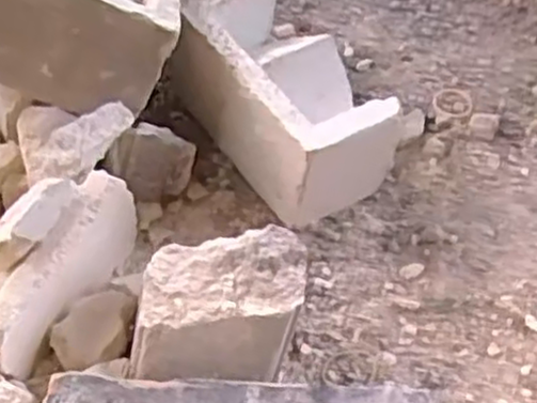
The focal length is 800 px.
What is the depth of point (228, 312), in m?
0.529
